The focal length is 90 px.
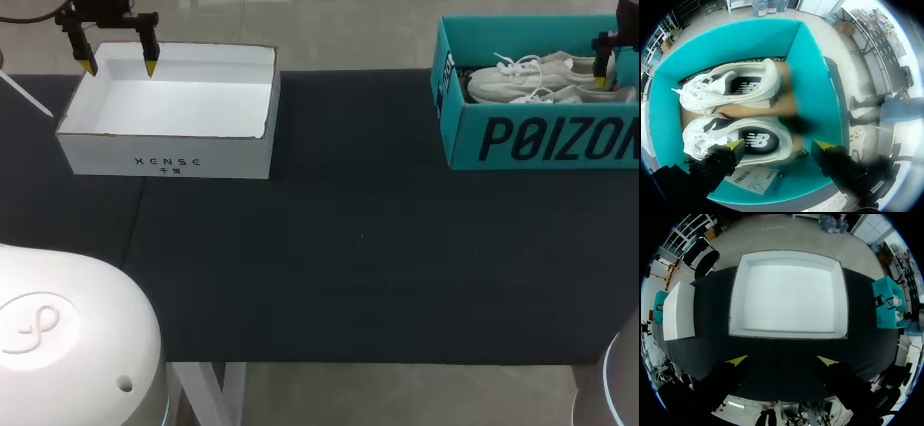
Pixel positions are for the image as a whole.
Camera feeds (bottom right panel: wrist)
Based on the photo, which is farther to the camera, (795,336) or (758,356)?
(758,356)

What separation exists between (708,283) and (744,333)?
386mm

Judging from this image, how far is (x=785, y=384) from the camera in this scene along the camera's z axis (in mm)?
348

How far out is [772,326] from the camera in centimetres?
34.7

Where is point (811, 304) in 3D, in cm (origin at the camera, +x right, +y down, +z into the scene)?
(10.9, -7.0, 34.8)

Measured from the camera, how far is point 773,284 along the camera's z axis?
348 millimetres

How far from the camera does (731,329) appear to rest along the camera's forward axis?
25.4 centimetres

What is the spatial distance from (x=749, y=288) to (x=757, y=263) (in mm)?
116

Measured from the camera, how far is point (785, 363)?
348mm

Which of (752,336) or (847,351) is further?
(847,351)

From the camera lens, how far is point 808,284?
34.8 cm

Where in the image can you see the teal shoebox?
(886, 302)

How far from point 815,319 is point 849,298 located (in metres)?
0.211

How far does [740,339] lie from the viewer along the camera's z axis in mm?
349

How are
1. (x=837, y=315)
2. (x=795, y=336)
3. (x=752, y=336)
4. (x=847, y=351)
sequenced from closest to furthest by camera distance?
(x=752, y=336), (x=795, y=336), (x=837, y=315), (x=847, y=351)

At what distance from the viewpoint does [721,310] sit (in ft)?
1.148

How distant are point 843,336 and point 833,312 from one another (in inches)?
5.06

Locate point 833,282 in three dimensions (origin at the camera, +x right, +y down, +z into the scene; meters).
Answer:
(0.218, -0.173, 0.333)
